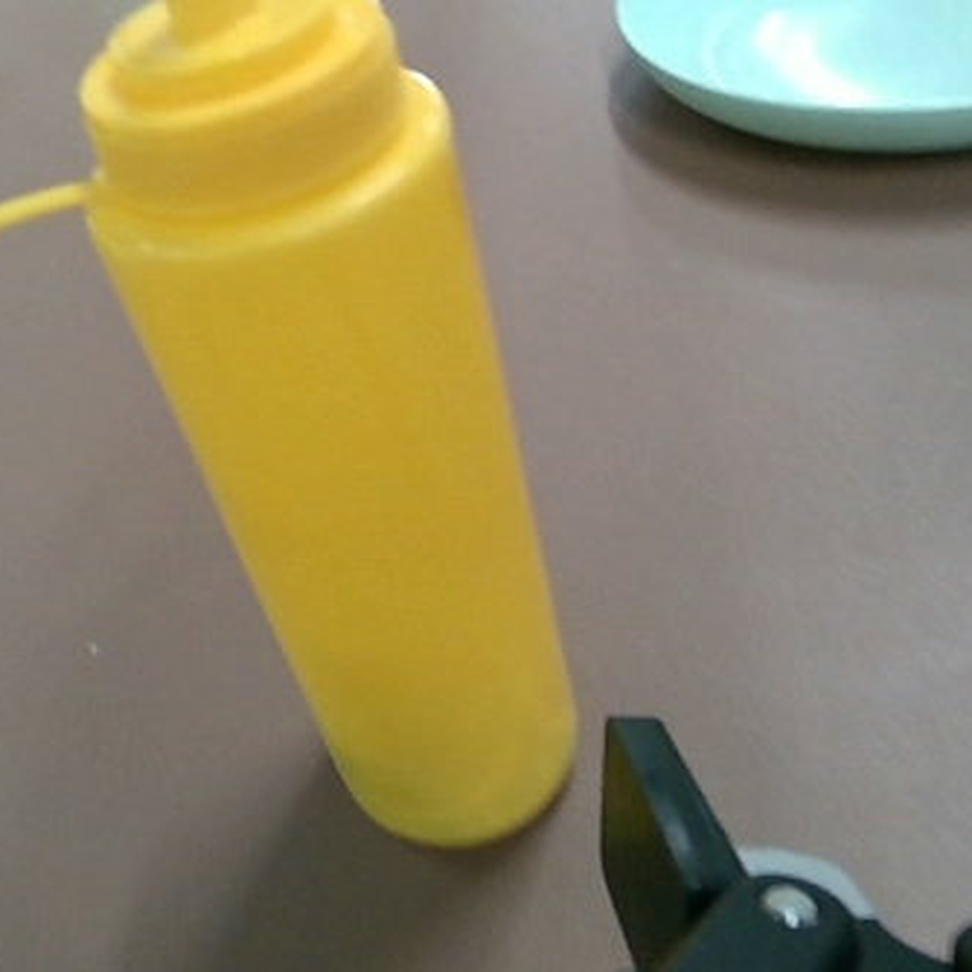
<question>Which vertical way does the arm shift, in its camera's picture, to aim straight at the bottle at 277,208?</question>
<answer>up</answer>
